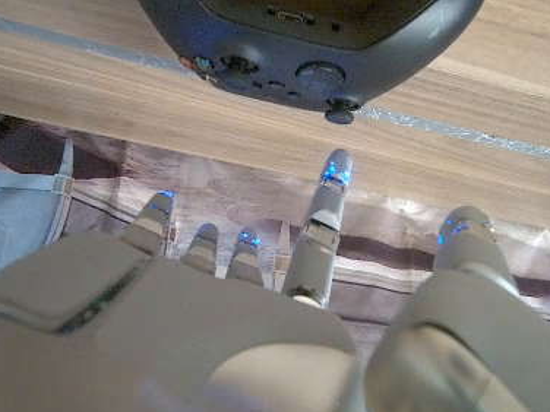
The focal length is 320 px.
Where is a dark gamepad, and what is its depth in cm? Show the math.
Pixel: (297, 59)
Endpoints: (155, 26), (465, 26)
Size in pixels = 465 - 155 = 310 px
Physical size: about 13.4 cm
Distance from the camera = focal length * physical size / size in pixels = 320 * 13.4 / 310 = 13.8 cm
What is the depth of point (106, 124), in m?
0.46
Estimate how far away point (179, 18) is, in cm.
13.9
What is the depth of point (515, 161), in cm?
33.8
